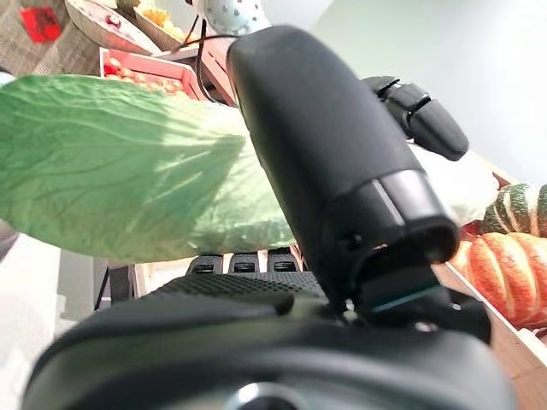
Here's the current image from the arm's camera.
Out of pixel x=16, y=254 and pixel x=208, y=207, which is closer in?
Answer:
Pixel x=208, y=207.
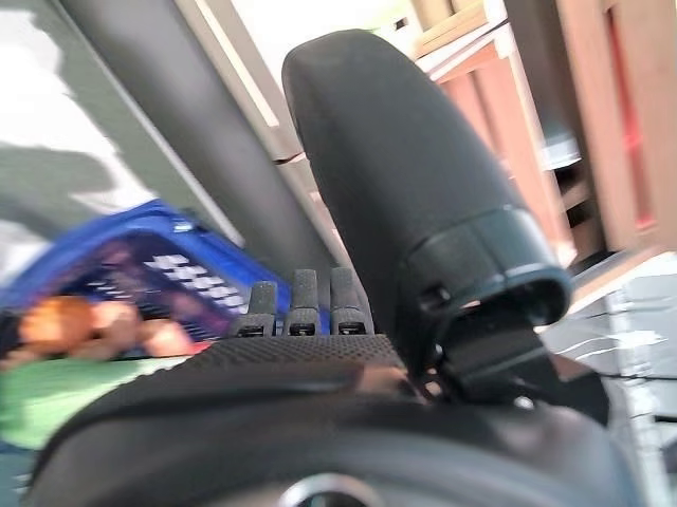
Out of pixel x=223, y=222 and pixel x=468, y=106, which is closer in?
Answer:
Pixel x=468, y=106.
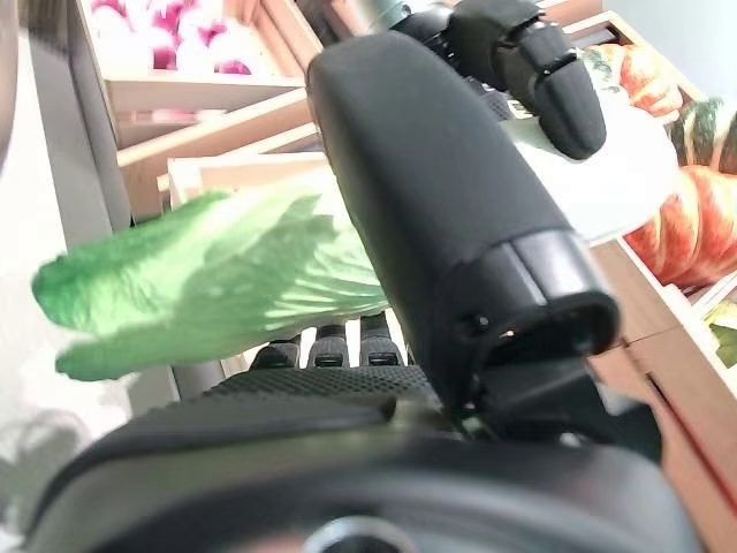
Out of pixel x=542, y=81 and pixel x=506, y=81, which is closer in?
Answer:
Pixel x=542, y=81.
